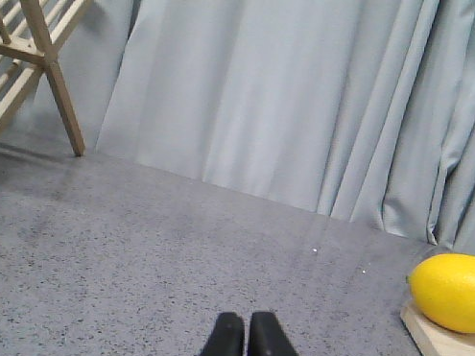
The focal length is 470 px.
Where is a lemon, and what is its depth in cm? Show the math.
Pixel: (462, 292)
Edges: (464, 254), (464, 332)
Apparent span = 332 − 254 = 78 px
Actual span ≈ 6.5 cm
Depth = focal length × actual span / apparent span = 470 × 6.5 / 78 = 39.2 cm
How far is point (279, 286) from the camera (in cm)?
45.3
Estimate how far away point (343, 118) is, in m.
0.767
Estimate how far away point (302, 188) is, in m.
0.782
